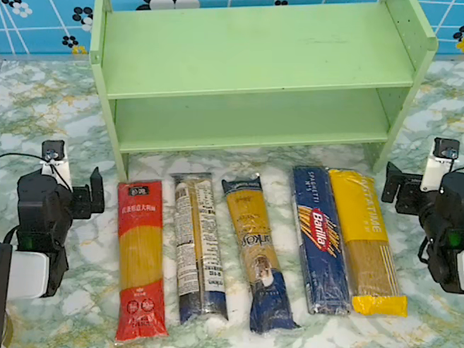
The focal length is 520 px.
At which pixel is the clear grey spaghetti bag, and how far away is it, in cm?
(200, 276), 86.4 cm
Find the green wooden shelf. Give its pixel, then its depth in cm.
(170, 79), 80.1 cm
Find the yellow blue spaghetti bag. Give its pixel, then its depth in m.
(269, 306), 0.826 m
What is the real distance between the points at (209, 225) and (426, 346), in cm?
39.5
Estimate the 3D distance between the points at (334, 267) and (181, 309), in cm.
26.2
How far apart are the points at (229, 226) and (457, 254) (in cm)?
38.7
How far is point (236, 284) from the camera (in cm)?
88.5
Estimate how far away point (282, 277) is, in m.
0.874
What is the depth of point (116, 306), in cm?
86.1
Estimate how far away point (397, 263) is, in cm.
90.0
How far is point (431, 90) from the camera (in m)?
1.163
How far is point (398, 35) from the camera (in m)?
0.881
